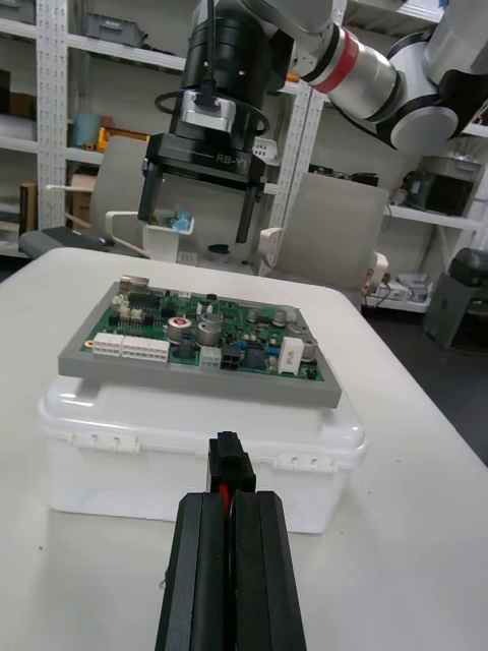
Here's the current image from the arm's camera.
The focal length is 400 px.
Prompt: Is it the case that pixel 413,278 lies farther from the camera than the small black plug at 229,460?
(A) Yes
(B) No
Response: A

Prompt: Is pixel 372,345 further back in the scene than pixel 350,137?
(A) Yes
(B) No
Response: B

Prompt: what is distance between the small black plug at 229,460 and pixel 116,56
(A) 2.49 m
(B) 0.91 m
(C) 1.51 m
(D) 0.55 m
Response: A

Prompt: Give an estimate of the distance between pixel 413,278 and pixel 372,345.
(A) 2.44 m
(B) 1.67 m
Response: A

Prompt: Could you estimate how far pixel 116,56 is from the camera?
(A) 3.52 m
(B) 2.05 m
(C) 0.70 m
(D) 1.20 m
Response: B

